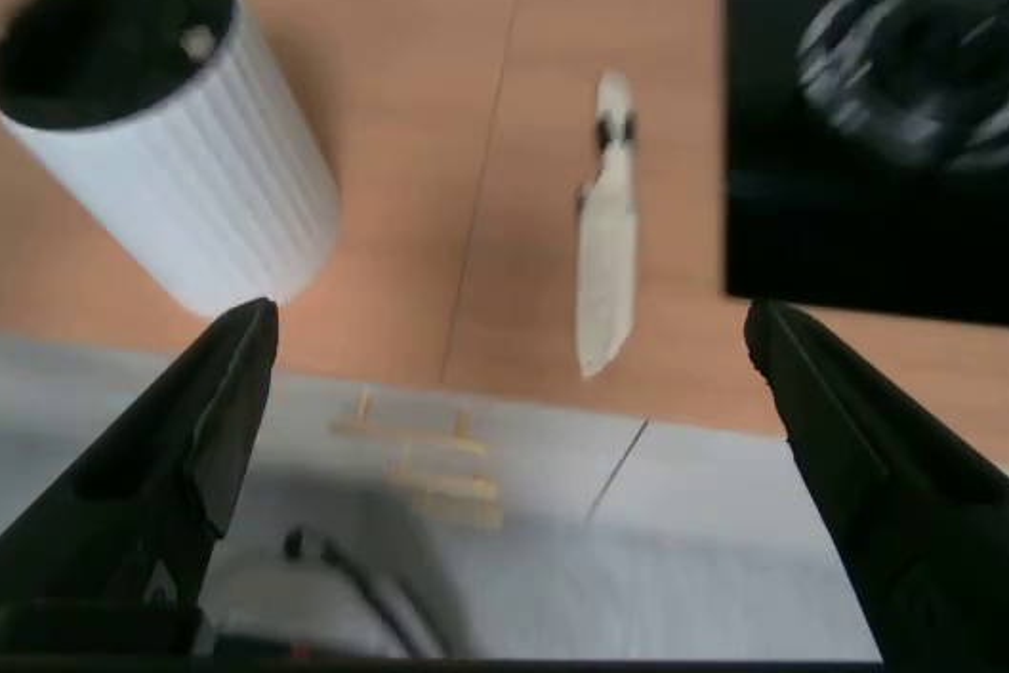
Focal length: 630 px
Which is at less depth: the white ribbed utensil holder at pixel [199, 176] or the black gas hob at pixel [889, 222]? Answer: I'd say the white ribbed utensil holder.
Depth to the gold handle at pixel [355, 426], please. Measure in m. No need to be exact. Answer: Around 0.57 m.
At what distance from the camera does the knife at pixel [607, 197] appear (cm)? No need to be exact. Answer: That's 48 cm.
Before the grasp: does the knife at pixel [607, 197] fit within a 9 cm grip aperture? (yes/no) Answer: yes
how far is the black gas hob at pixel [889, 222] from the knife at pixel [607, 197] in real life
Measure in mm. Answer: ~214 mm
